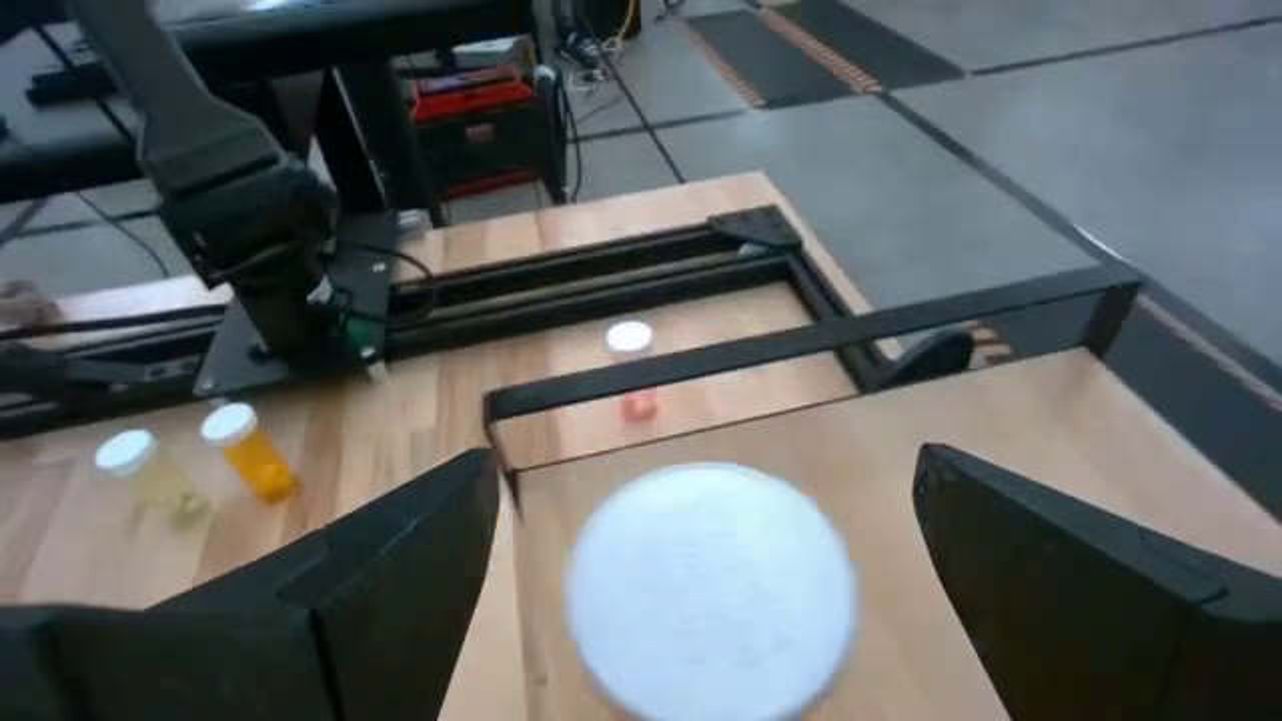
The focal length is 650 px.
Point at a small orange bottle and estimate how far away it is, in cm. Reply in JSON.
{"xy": [233, 433], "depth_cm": 34.8}
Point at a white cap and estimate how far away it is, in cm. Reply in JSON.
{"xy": [127, 451], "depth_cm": 34.1}
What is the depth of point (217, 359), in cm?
44.6
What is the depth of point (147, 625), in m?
0.04
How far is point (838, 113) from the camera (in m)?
2.83
